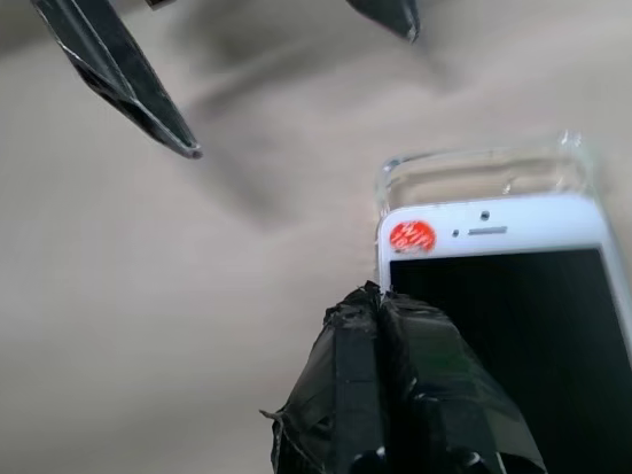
- Give me a length estimate for the small round red sticker. [inches]
- 0.5 in
